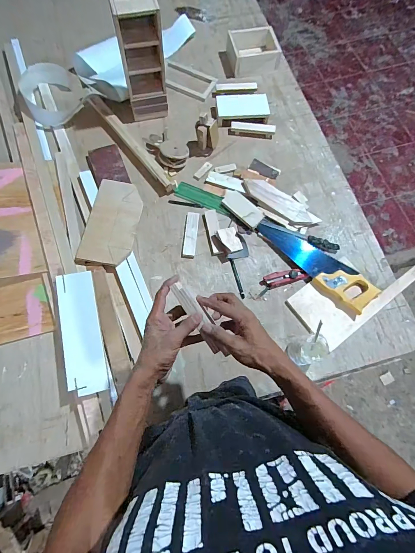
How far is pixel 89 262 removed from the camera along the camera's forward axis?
0.734 metres

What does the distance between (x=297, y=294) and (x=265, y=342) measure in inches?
13.82

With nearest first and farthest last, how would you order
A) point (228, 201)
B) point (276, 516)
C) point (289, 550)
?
1. point (289, 550)
2. point (276, 516)
3. point (228, 201)

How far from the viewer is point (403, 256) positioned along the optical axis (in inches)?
59.11

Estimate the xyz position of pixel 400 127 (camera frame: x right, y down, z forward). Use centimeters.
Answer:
(120.0, -93.0, 182.0)

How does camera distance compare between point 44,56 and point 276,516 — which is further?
point 44,56

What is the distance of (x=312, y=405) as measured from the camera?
1.276 ft

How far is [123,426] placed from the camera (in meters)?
0.385

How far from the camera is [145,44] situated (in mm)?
773

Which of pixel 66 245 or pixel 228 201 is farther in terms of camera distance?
pixel 228 201

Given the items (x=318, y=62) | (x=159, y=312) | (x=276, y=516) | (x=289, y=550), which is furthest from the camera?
(x=318, y=62)

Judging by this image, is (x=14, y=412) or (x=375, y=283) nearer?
(x=14, y=412)

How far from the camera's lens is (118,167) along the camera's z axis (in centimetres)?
84.9

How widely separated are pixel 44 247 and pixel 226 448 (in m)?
0.659

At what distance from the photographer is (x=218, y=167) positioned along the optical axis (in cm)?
88.2

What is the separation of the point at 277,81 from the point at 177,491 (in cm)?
121.8

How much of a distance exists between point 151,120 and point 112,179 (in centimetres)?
26.8

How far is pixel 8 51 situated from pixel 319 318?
4.400 feet

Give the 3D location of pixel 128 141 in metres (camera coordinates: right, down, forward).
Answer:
(-0.241, -0.411, 0.874)

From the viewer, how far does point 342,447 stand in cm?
36.1

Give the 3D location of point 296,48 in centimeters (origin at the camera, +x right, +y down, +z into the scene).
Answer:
(64.0, -163.7, 208.6)

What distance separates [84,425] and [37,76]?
109.4cm

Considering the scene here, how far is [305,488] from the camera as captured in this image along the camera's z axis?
23.2cm
